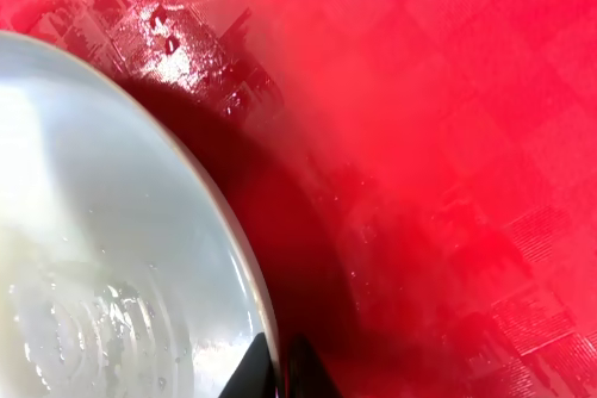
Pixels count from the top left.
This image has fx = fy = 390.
[INFO] the plate near (60, 257) axial distance ahead of gripper (cm): 3.2
[INFO] left-right and up-down from the tool axis to the plate near (60, 257) (cm; use signs: + is right and up): -7.0, +0.6
